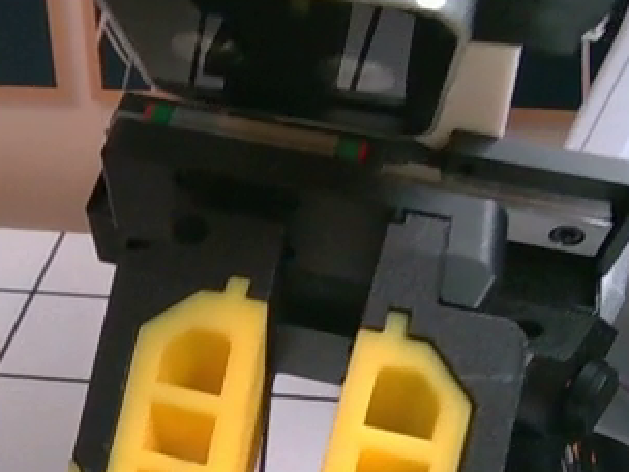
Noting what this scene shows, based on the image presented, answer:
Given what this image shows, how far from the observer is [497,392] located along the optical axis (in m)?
0.127

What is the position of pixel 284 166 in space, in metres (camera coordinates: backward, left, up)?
(-0.140, 0.005, 0.012)

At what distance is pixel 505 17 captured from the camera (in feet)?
0.318

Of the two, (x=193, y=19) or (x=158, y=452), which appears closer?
(x=193, y=19)

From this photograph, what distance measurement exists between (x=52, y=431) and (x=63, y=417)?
0.014m

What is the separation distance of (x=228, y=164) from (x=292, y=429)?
42.3 centimetres

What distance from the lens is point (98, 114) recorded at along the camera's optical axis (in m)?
0.739

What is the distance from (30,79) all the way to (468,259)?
0.670m

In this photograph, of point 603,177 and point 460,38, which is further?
point 603,177

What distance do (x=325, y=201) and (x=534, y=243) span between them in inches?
1.71

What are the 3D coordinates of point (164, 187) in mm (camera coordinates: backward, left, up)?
(-142, 26, 8)

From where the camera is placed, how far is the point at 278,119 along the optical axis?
14.0 cm

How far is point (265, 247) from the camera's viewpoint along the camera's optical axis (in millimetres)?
137

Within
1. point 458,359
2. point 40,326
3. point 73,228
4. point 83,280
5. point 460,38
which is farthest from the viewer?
point 73,228

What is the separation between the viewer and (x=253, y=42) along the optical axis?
106 millimetres

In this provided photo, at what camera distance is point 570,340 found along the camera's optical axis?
16.6 cm

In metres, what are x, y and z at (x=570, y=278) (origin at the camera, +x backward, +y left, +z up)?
(-0.165, -0.049, -0.008)

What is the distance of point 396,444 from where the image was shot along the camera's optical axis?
0.124 m

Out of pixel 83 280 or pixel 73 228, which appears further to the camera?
pixel 73 228

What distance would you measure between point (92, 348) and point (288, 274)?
1.547 ft

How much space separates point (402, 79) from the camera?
0.113 metres

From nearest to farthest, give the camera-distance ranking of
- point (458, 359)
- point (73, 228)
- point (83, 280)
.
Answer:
point (458, 359)
point (83, 280)
point (73, 228)
